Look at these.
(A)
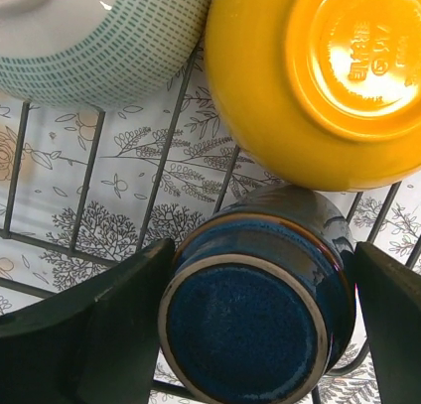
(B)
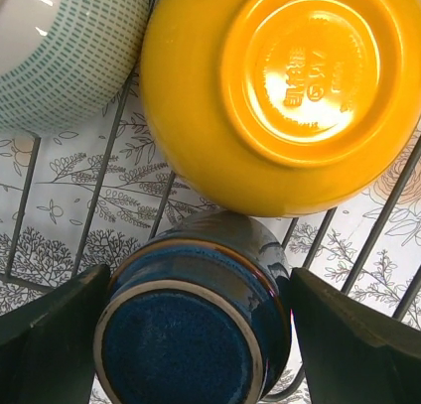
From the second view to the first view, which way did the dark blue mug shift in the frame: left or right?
Right.

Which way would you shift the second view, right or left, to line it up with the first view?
Right.

